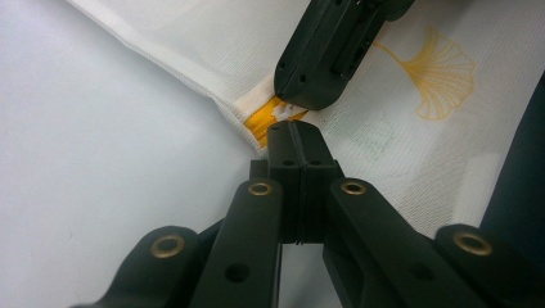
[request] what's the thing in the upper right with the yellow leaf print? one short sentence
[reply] It's a piece of white fabric with a ginkgo leaf design on it.
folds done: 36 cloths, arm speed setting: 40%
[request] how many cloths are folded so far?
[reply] 36 cloths
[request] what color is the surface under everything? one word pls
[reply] White
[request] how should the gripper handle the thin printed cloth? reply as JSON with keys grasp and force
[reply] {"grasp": "pinch the edge or corner", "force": "light"}
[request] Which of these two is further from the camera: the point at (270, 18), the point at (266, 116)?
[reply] Probably the point at (270, 18).
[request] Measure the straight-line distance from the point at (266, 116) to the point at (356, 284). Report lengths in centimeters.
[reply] approx 6.6cm
